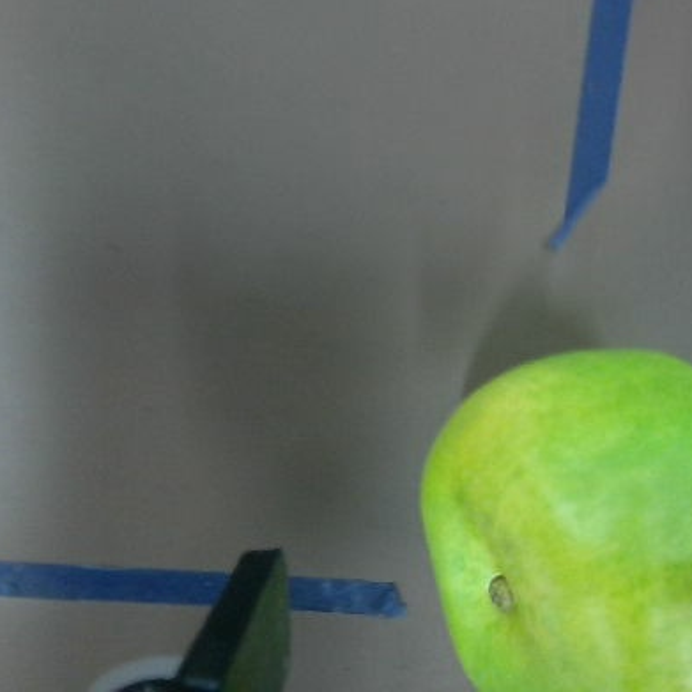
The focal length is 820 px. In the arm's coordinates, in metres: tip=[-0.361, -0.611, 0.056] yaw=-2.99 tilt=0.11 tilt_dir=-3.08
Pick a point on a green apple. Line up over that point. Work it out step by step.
Green apple: pixel (611, 507)
Spot straight below the gripper: (532, 564)
Gap right in the image ≈ 0.014 m
Gap up in the image ≈ 0.013 m
Image right, in the arm's axes = (cos(yaw), sin(yaw)) = (cos(-2.99), sin(-2.99)) = (-0.989, -0.151)
Image up, in the arm's axes = (-sin(yaw), cos(yaw)) = (0.151, -0.989)
Move = gap right × image right + gap up × image up = 0.014 × (-0.989, -0.151) + 0.013 × (0.151, -0.989) = (-0.012, -0.015) m
New position = tip + move = (-0.361, -0.611) + (-0.012, -0.015) = (-0.373, -0.626) m
Length of the move = √((-0.012)² + (-0.015)²) = 0.019 m
Lined up to begin with (within 0.02 m)? 0.019 < 0.02, so yes
